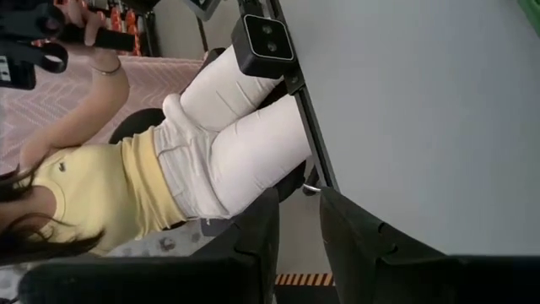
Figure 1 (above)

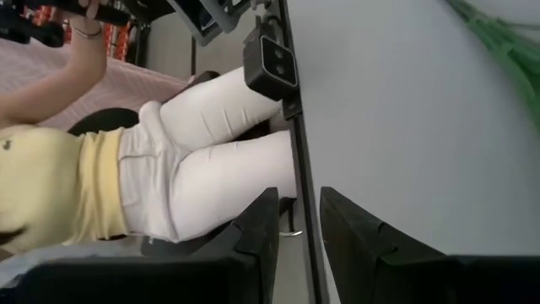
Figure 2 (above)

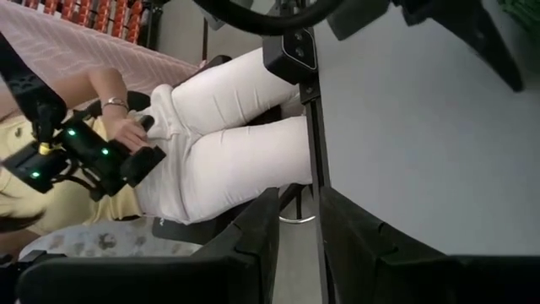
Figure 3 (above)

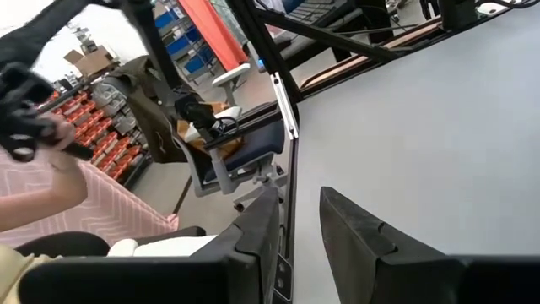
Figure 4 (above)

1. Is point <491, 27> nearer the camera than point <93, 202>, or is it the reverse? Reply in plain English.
Looks like point <491, 27>.
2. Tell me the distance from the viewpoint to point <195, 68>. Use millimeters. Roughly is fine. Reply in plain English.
Somewhere near 4614 millimetres.
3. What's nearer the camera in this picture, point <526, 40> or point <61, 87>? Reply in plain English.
The nearer one is point <526, 40>.
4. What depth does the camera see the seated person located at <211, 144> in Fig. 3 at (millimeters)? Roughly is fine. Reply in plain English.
646 millimetres from the camera.
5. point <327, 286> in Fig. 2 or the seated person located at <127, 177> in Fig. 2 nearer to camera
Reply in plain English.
point <327, 286> in Fig. 2
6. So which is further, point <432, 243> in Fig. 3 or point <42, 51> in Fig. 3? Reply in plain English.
Point <42, 51> in Fig. 3, it's more distant.
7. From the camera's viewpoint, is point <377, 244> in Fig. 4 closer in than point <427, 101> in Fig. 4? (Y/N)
Y
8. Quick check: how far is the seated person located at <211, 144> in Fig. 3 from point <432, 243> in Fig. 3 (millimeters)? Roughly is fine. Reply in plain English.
Approximately 546 millimetres.
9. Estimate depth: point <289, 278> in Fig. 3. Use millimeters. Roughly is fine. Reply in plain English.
It's about 1180 millimetres away.
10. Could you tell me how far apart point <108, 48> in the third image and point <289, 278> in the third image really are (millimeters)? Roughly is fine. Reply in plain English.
Just about 1613 millimetres.
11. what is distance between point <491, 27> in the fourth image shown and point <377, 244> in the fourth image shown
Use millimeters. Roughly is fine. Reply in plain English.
Roughly 656 millimetres.
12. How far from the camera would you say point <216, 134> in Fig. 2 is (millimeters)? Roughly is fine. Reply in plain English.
It's roughly 674 millimetres from the lens.
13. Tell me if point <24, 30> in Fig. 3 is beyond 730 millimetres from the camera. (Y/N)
Y
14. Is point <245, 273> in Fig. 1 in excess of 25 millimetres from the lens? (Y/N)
Y
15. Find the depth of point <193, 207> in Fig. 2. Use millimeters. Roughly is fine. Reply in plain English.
I'd say 626 millimetres.
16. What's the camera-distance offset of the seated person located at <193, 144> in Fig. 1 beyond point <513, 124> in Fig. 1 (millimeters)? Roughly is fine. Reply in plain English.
Something like 551 millimetres.
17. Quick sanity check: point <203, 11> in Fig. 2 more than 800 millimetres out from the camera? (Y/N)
Y
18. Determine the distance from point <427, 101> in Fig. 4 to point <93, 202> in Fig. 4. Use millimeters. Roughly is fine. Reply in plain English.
approx 1785 millimetres
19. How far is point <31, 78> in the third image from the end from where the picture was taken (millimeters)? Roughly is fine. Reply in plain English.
Around 1326 millimetres.
